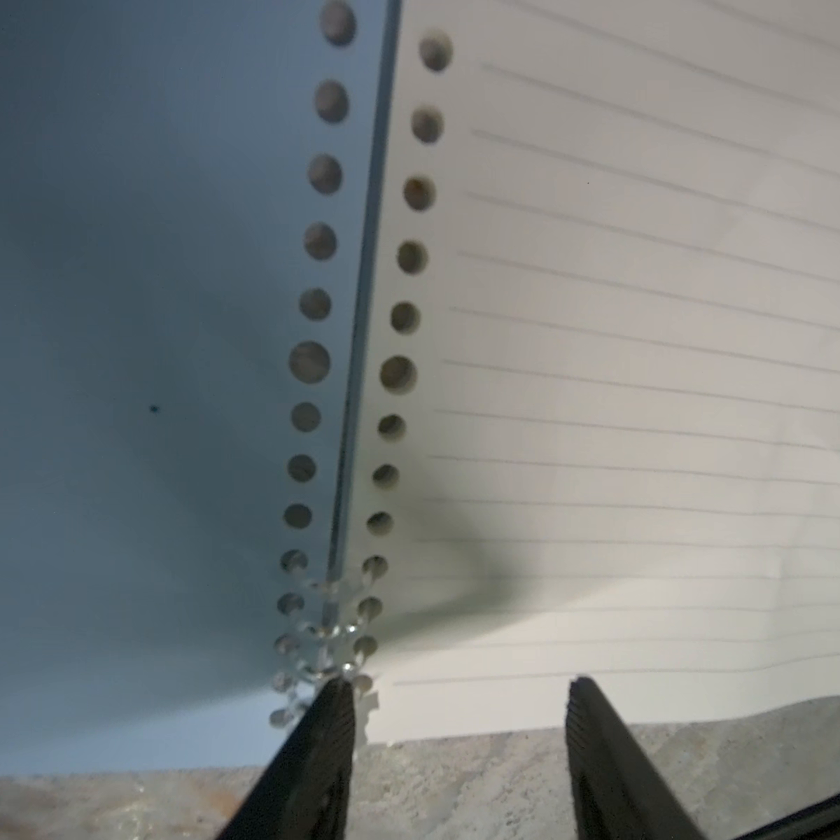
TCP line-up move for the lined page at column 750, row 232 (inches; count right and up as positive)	[2.4, 3.1]
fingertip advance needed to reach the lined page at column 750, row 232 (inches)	1.6
